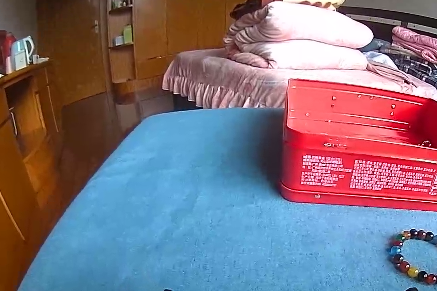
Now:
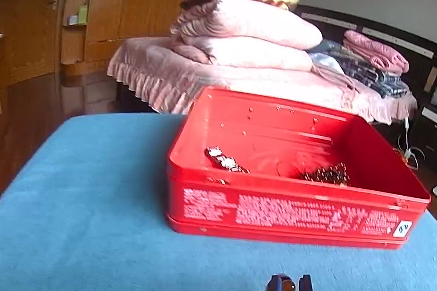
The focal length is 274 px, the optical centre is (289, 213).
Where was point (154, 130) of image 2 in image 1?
[242, 120]
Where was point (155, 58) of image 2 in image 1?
[212, 67]
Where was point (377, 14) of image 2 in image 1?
[419, 8]
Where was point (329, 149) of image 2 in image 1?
[407, 133]
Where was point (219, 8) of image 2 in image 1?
[272, 13]
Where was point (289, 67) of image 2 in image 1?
[346, 67]
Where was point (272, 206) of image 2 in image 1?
[383, 169]
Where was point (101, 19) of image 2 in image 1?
[147, 38]
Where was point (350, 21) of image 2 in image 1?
[393, 18]
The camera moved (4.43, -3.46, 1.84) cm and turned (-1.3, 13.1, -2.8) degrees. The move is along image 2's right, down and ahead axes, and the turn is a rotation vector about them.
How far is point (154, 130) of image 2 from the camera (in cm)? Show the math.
In image 1: (242, 120)
Lens distortion: too large to triangulate
Estimated depth ≈ 35.6 cm
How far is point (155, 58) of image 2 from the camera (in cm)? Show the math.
In image 1: (212, 67)
Lens distortion: too large to triangulate
Estimated depth ≈ 115.9 cm
